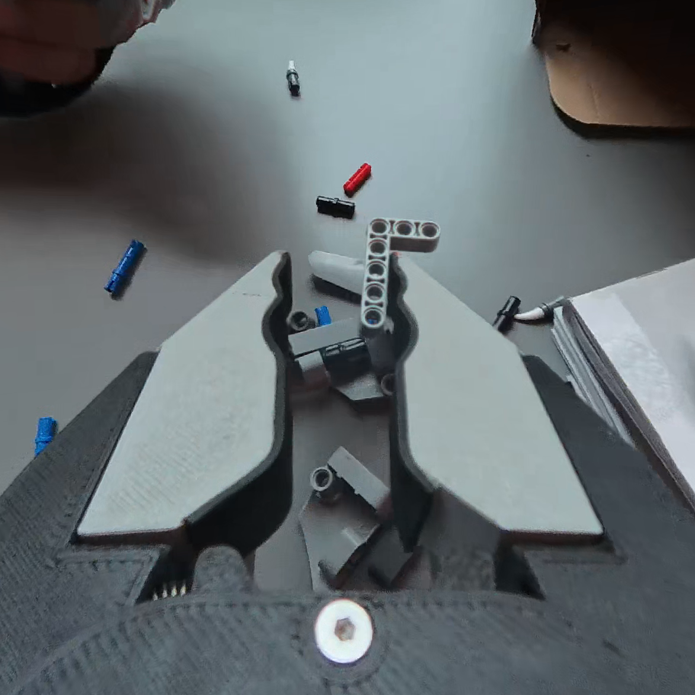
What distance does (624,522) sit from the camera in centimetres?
6.8

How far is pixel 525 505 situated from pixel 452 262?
0.133 metres

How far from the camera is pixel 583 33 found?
0.214 m

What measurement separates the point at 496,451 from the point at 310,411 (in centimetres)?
10.5

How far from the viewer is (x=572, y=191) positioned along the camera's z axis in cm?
19.4

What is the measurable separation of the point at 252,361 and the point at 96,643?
0.050m

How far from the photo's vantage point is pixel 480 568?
62mm

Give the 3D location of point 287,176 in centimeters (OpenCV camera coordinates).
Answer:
(-2.7, -7.8, 20.5)

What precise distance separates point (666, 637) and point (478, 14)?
26.4cm

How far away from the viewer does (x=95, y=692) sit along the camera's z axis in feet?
0.159

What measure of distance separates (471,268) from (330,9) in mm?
162

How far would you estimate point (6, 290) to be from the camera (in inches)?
7.75

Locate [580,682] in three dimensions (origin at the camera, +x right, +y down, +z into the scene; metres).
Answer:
(0.023, 0.032, 0.050)

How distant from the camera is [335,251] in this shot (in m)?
0.193

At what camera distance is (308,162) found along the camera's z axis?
0.677 feet

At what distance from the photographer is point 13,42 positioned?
0.170m

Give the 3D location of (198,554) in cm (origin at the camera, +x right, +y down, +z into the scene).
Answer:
(-2.0, 2.7, 6.7)
